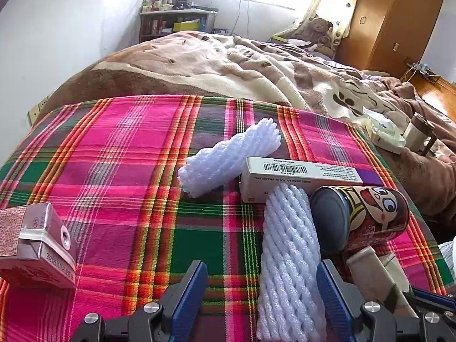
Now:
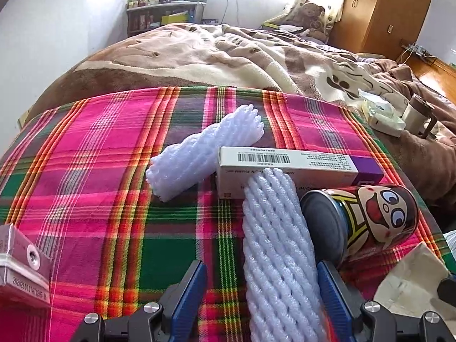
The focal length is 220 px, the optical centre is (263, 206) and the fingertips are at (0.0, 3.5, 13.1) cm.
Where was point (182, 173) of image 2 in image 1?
[212, 174]
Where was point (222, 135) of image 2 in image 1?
[247, 144]
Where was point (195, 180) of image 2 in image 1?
[223, 181]
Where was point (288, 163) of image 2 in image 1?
[306, 173]
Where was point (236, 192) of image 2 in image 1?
[259, 197]
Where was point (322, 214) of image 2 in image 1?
[330, 206]
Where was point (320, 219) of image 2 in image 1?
[328, 210]
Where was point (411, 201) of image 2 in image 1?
[403, 202]
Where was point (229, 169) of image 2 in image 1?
[257, 177]
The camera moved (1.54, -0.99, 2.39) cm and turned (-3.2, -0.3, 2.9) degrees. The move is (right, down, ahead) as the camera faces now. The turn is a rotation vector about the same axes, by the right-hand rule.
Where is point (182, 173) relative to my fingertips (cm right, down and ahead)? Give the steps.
In image 1: (212, 174)
Lens distortion: too large to triangulate
Depth ≈ 14.0 cm
Right of the camera ≈ -5.5 cm
Down from the camera ≈ -2.2 cm
Offset = (right, down, depth) − fingertips = (-5.5, -2.2, 14.0) − (0.0, 3.5, 13.1) = (-5.5, -5.7, 0.9) cm
Is that point where the fingertips would close? no
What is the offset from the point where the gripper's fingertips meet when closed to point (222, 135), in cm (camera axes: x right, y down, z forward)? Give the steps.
In image 1: (247, 144)
Lens distortion: too large to triangulate
Depth ≈ 15.8 cm
Right of the camera ≈ -3.1 cm
Down from the camera ≈ -5.4 cm
Offset = (right, down, depth) − fingertips = (-3.1, -5.4, 15.8) − (0.0, 3.5, 13.1) = (-3.1, -8.9, 2.7) cm
Is that point where the fingertips would close? no
